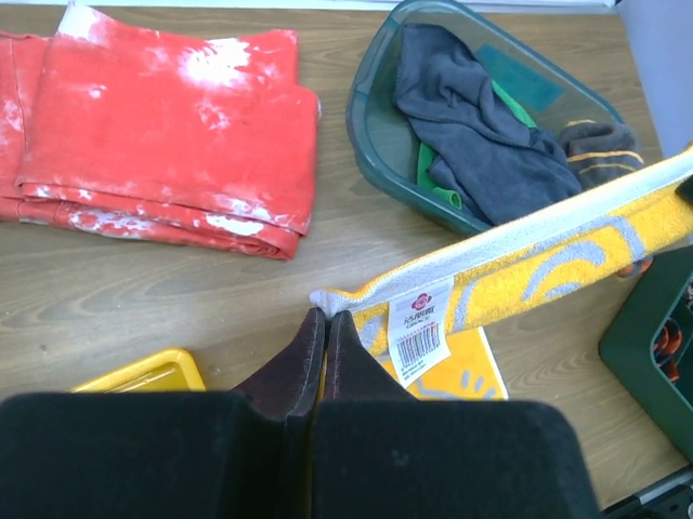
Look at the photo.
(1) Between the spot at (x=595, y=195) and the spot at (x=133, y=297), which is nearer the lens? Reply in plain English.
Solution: Looks like the spot at (x=595, y=195).
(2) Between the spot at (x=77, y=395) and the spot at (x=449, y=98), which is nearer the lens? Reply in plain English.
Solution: Looks like the spot at (x=77, y=395).
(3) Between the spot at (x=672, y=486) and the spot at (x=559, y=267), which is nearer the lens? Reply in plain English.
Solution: Looks like the spot at (x=559, y=267).
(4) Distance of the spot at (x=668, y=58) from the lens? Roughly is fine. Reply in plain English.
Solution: It's about 0.69 m away.
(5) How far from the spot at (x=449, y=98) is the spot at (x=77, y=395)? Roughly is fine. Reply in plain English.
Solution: Looks like 0.56 m.
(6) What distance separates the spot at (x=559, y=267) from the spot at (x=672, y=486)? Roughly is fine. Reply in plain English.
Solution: I'd say 0.58 m.
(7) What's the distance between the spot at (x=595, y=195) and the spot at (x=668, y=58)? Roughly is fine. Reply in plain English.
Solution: Straight line: 0.71 m.
